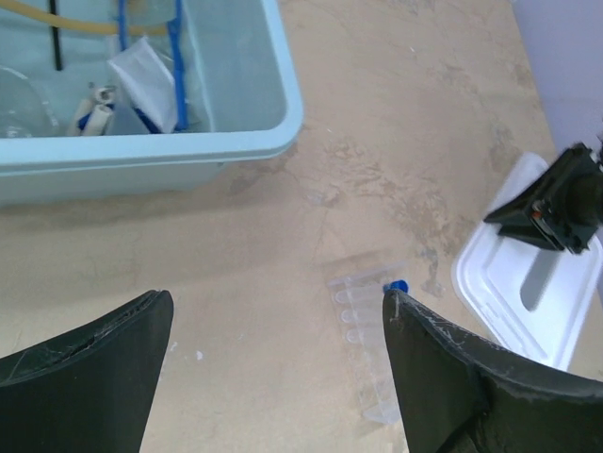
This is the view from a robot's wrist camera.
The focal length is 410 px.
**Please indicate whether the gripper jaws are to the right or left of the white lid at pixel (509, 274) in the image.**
left

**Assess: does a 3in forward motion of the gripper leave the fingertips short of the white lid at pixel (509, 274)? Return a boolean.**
True

